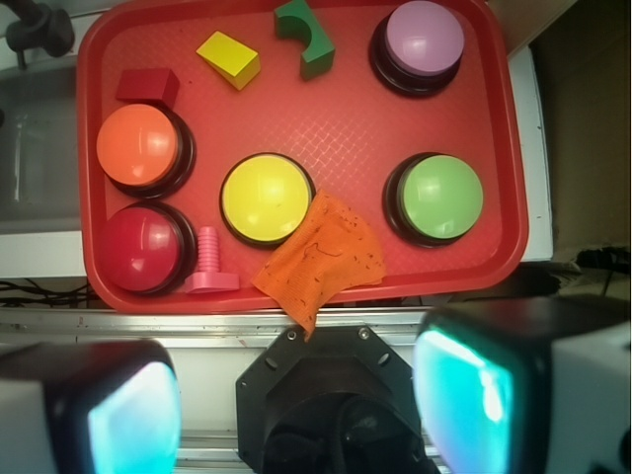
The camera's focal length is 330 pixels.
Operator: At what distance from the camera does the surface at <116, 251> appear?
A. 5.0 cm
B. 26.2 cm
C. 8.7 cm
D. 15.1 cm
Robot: B. 26.2 cm
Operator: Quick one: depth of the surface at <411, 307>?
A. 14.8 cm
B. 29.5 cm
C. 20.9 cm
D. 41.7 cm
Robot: B. 29.5 cm
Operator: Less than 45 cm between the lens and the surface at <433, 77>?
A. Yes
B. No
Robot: A. Yes
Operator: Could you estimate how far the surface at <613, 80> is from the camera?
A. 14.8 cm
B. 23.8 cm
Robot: B. 23.8 cm
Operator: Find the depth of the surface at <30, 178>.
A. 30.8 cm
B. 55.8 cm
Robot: A. 30.8 cm
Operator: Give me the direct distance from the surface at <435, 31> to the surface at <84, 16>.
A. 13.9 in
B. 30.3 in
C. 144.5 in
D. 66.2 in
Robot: A. 13.9 in
